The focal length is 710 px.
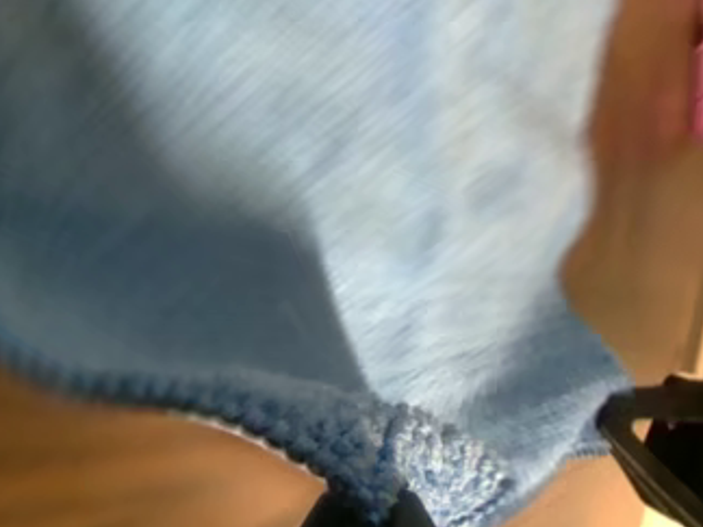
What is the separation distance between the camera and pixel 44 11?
0.10m

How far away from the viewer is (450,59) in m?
0.21

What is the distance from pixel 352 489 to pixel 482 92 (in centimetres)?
17.5

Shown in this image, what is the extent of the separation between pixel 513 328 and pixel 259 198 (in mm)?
188

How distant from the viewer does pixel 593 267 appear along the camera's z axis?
1.370 feet

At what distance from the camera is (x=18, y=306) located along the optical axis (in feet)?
0.36

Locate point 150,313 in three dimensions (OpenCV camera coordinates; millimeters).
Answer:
(-38, 9, 133)

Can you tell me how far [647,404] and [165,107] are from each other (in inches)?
9.91

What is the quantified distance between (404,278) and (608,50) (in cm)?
21.3

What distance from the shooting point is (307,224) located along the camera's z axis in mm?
168

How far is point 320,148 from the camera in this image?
0.17 meters

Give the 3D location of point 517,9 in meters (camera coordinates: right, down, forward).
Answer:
(0.058, -0.089, 0.247)

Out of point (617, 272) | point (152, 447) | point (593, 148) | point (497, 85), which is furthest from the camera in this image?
point (617, 272)

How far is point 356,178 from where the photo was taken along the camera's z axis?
0.18 m

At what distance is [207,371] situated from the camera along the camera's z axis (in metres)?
0.15

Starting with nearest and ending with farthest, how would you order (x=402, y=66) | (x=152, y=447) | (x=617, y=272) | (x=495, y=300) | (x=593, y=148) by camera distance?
1. (x=152, y=447)
2. (x=402, y=66)
3. (x=495, y=300)
4. (x=593, y=148)
5. (x=617, y=272)

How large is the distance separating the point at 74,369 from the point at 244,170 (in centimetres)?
5.2

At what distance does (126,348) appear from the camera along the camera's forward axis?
0.425ft

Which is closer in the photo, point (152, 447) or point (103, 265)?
point (103, 265)

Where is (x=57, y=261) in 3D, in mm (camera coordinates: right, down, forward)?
(-48, 0, 115)

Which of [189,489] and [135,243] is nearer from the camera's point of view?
[135,243]

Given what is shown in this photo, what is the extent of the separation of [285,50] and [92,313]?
6.7 cm
